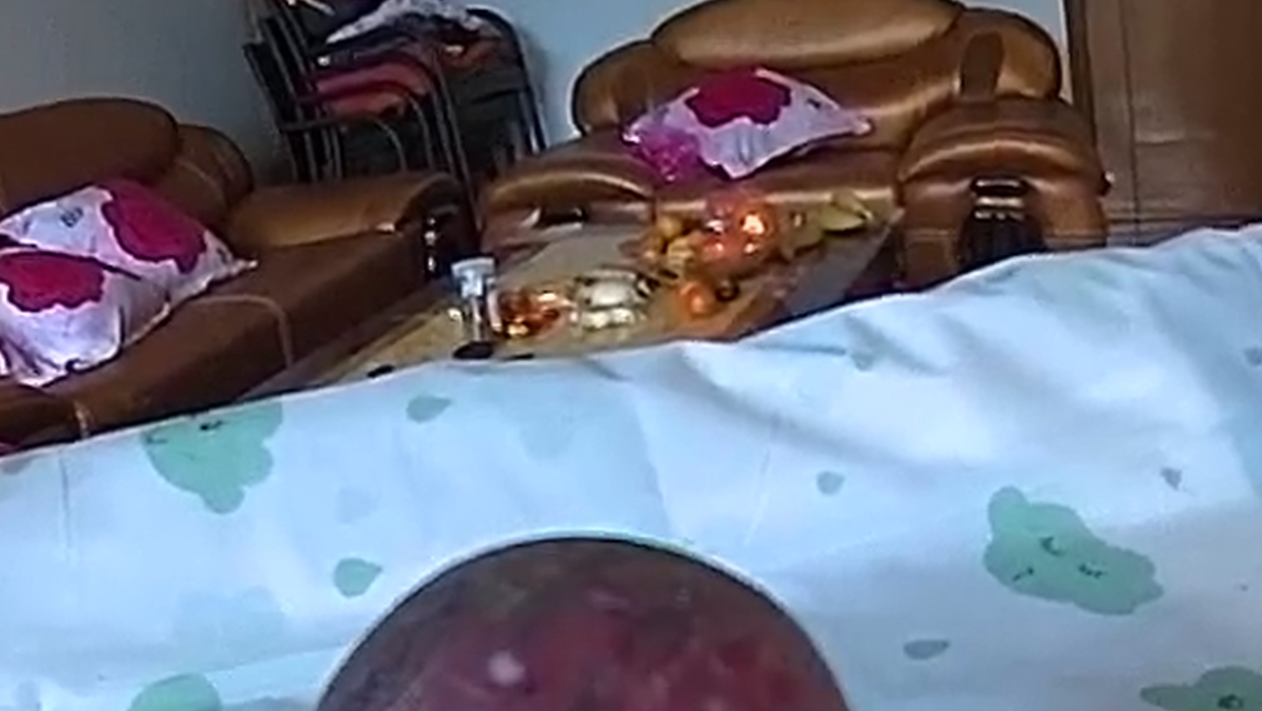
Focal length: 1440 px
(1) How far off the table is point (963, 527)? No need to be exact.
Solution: 0 cm
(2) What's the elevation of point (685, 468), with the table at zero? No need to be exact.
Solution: 3 cm
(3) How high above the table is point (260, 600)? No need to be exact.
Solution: 2 cm
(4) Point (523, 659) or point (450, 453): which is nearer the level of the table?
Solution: Point (450, 453)
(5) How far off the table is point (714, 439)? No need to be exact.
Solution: 3 cm
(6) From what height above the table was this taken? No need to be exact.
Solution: 18 cm
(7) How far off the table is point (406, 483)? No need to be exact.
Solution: 4 cm
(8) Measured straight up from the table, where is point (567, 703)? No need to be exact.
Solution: 13 cm
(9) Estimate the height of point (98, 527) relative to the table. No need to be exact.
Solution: 4 cm
